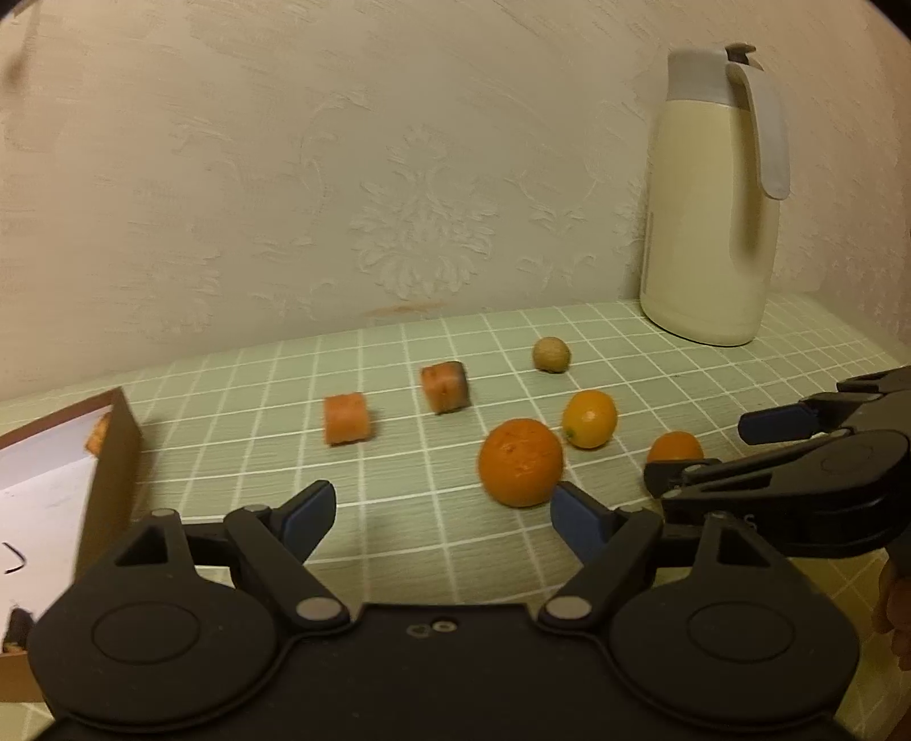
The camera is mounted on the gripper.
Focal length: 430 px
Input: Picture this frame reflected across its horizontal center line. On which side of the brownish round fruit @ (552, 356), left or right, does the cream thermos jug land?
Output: right
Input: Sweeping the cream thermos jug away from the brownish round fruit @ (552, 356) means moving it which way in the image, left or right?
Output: right
